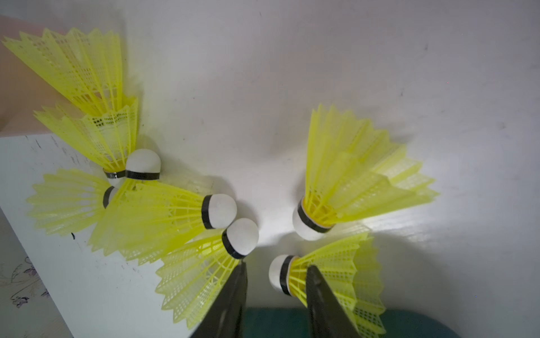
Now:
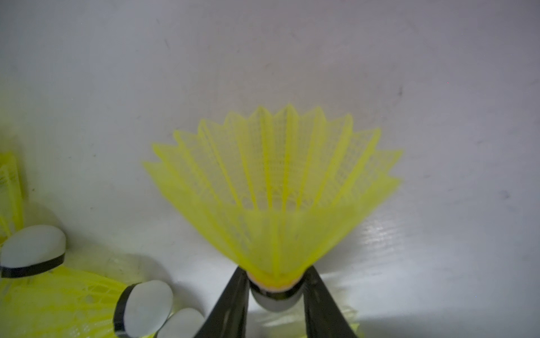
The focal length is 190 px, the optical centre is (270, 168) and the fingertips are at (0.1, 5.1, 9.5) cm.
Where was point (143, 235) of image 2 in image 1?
[220, 160]
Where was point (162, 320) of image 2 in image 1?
[231, 220]
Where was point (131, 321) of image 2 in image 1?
[213, 212]
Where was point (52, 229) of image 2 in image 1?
[154, 154]
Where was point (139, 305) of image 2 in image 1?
[218, 203]
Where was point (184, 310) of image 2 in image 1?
[244, 218]
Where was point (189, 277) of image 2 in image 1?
[249, 196]
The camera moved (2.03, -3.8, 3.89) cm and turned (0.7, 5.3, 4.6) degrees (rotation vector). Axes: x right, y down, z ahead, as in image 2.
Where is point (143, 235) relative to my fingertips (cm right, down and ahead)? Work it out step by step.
Match in image 1: (220, 160)
Lens distortion: small
Without the rotation = (220, 160) rotated by (-0.7, -5.3, -4.6) degrees = (200, 167)
Disparity in y = 167 − 235 = -68 px
Pixels from centre = 167 − 168 = -1 px
Depth = (focal length × move down − pixels from centre × move ahead) ÷ disparity = (190 × (-3.8) − (-1) × 3.89) ÷ (-68) = (-722 − (-3.89)) ÷ (-68) = -718.11 ÷ (-68) = 10.6 cm
Right of the camera ≈ -7.1 cm
Down from the camera ≈ 3.5 cm
From the fingertips = (right, down, depth) − fingertips = (-7.1, 3.5, 10.6) − (0.1, 5.1, 9.5) = (-7.2, -1.6, 1.1) cm
Between the fingers? no
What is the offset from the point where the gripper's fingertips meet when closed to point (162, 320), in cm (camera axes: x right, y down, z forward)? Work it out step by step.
Match in image 1: (231, 220)
Lens distortion: small
Without the rotation = (231, 220) rotated by (-0.7, -5.3, -4.6) degrees = (217, 227)
Disparity in y = 227 − 320 = -93 px
Pixels from centre = 227 − 168 = 59 px
Depth = (focal length × move down − pixels from centre × move ahead) ÷ disparity = (190 × (-3.8) − 59 × 3.89) ÷ (-93) = (-722 − 229.51) ÷ (-93) = -951.51 ÷ (-93) = 10.2 cm
Right of the camera ≈ -5.8 cm
Down from the camera ≈ 7.6 cm
From the fingertips = (right, down, depth) − fingertips = (-5.8, 7.6, 10.2) − (0.1, 5.1, 9.5) = (-5.9, 2.5, 0.7) cm
Between the fingers? no
